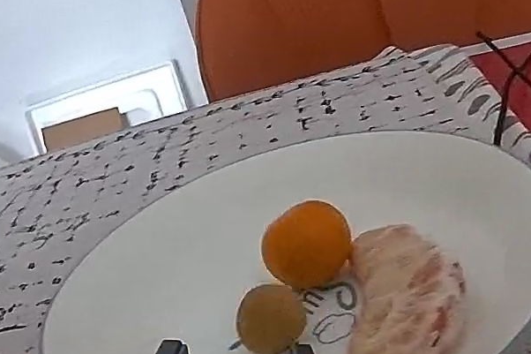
Say which is more distant from the camera: the yellow fruit at (307, 244) or the plate. Answer: plate
The yellow fruit at (307, 244): how wide, in inches? Number only. Answer: 1.4
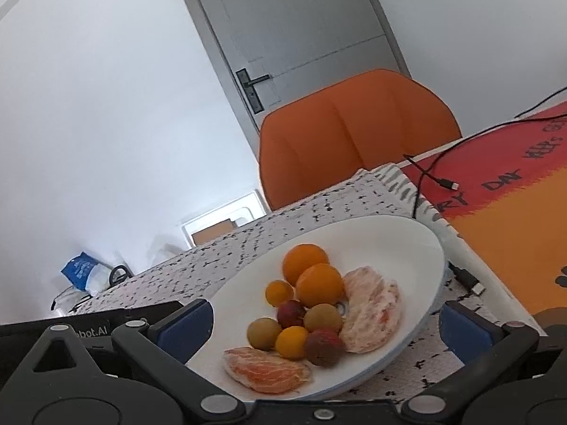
Say which is more distant from the camera: the red fruit at (323, 348) or the white plate. Answer: white plate
The red fruit at (323, 348): how wide, in inches? Number only. Answer: 1.0
